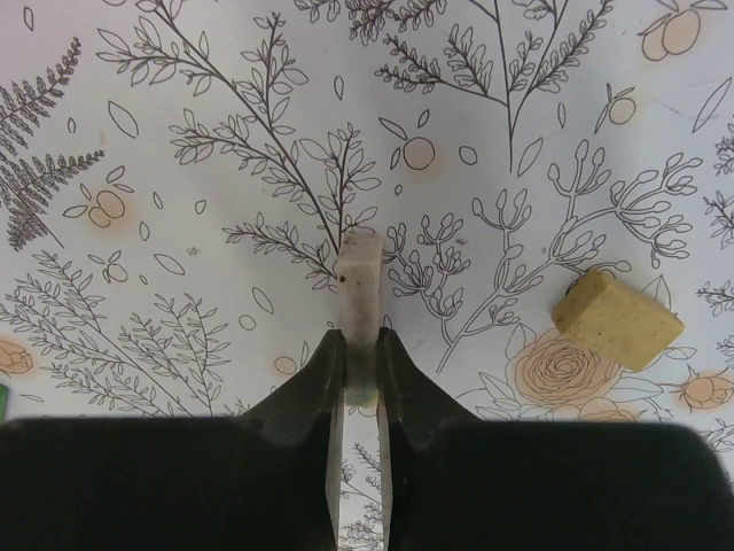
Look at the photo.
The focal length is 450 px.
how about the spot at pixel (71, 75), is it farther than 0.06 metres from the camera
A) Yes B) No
A
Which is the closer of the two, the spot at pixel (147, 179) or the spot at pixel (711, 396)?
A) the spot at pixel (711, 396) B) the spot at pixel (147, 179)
B
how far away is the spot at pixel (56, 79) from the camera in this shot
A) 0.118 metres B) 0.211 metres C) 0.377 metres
A
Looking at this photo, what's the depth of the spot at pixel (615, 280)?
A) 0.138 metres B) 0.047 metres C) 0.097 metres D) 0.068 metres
A
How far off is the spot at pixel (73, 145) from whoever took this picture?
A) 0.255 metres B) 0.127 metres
B
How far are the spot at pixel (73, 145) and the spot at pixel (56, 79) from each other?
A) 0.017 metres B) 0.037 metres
A
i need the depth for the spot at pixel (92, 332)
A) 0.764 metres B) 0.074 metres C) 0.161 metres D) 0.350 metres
C
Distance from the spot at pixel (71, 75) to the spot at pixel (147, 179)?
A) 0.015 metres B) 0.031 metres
B
